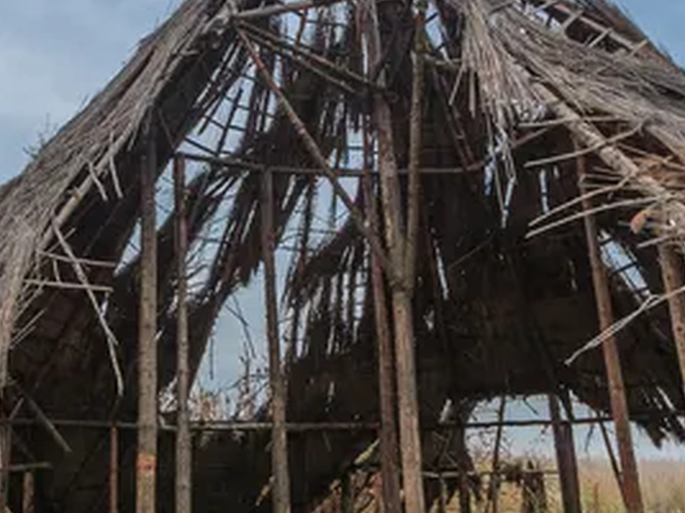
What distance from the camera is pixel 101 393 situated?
1164cm

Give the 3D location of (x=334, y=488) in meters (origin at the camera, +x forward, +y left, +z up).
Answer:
(13.62, 0.15, -3.54)

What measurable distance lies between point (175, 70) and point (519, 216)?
5.15 m

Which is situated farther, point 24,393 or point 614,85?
point 24,393

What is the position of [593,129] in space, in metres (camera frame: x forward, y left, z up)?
(6.56, -1.71, 0.89)

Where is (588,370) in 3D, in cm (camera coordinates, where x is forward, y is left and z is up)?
(1221, -311, -148)

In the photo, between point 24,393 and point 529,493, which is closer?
point 24,393

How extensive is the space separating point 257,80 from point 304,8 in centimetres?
133

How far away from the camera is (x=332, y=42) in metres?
9.35

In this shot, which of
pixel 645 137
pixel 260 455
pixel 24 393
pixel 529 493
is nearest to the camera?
pixel 645 137

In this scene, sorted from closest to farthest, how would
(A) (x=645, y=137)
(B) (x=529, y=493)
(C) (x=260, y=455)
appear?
(A) (x=645, y=137)
(C) (x=260, y=455)
(B) (x=529, y=493)

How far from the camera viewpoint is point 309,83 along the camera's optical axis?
942cm

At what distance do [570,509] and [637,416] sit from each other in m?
1.53

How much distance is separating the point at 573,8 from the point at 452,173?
211 cm

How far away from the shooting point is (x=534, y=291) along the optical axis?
39.9 feet

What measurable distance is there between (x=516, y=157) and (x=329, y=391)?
13.8 ft

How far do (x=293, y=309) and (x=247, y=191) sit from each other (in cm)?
229

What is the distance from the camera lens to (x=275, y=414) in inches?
360

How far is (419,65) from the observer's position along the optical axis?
25.9ft

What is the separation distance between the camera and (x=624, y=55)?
8.57 m

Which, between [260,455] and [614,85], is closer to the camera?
[614,85]

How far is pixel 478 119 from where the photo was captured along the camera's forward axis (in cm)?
973

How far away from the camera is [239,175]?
9817 mm
